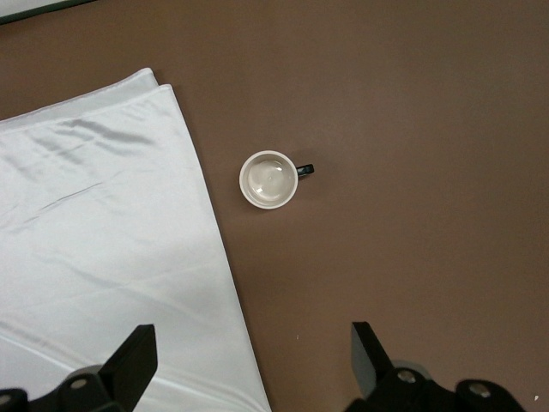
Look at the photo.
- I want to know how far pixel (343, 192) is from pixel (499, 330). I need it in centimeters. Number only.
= 42
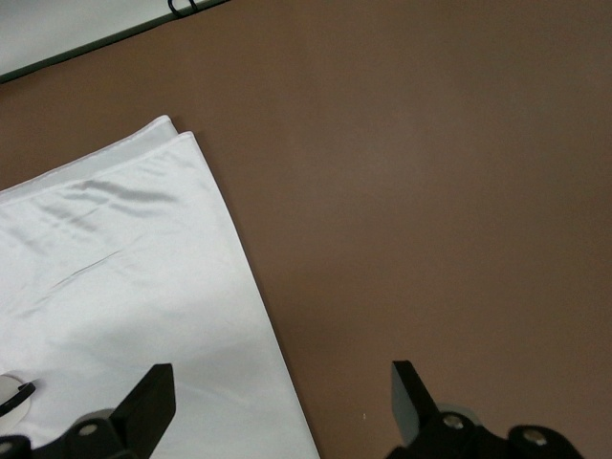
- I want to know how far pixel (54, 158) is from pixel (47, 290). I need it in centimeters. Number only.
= 22
